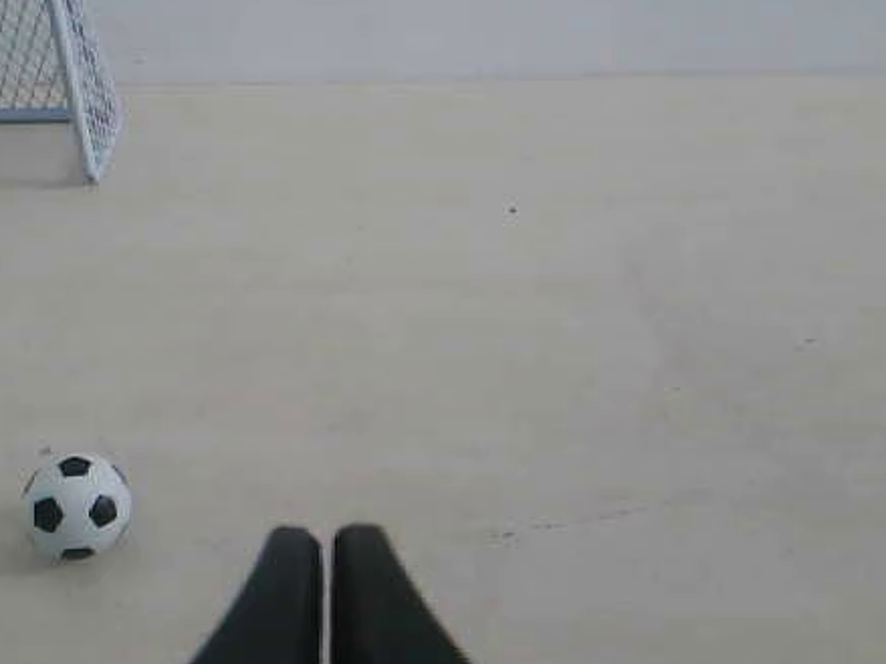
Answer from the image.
Turned upside down by a half turn, would the image show the soccer ball in its left half?
(A) no (B) yes
(A)

With columns numbered from the right edge, is the column shift that would bring the soccer ball to the centre negative or positive?
(A) negative (B) positive
(A)

